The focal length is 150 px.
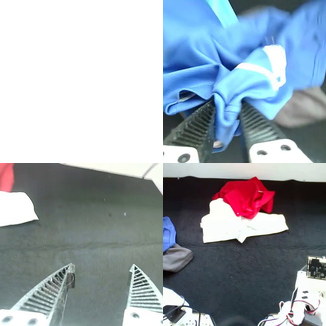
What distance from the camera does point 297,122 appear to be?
25.6 centimetres

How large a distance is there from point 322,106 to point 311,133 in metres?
0.049

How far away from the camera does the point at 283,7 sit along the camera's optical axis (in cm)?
23.4

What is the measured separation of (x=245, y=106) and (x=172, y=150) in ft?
0.190

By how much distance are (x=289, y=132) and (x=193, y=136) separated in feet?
0.684

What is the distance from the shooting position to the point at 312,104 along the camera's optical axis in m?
0.251

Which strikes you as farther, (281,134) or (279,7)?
(279,7)

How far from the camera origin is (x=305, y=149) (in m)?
0.263

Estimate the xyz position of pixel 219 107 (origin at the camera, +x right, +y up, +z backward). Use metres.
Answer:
(-0.018, -0.019, -0.113)

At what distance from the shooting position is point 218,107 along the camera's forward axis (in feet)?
0.372

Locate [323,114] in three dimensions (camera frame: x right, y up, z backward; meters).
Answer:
(0.126, -0.053, -0.253)

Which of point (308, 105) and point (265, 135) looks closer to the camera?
point (265, 135)

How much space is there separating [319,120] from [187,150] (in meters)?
0.235

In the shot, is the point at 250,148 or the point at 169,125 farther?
the point at 169,125

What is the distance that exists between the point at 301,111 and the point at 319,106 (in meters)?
0.029

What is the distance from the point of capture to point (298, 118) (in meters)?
0.255

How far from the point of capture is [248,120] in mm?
102

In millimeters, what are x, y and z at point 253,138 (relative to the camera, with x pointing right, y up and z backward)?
(5, -31, -86)

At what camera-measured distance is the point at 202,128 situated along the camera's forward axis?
0.094 m

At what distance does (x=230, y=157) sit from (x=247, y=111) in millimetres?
203

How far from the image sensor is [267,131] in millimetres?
91
